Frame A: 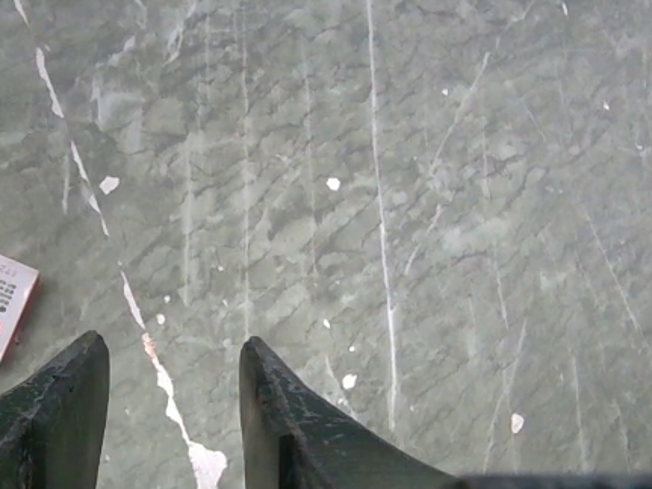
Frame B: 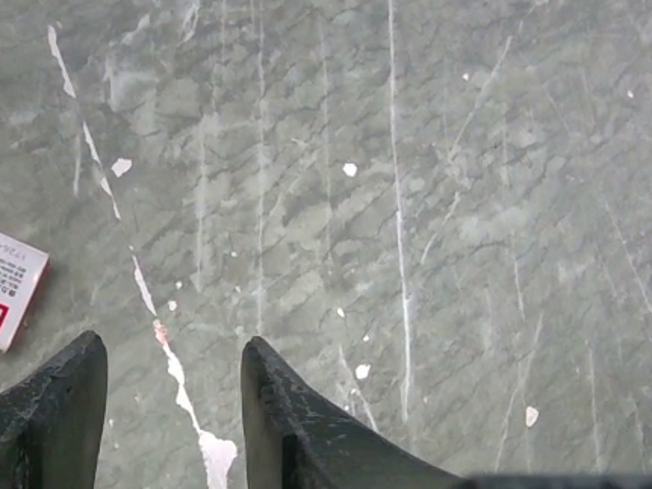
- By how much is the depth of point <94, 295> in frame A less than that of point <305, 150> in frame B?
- 0.058 metres
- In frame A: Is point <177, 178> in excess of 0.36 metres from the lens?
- No
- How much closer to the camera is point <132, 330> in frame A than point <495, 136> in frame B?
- 0.121 metres
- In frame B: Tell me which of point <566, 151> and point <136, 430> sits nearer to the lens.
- Point <136, 430>
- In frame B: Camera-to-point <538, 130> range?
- 0.398 metres
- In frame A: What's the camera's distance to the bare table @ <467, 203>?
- 0.375 metres
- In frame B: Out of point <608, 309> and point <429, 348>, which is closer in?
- Point <429, 348>
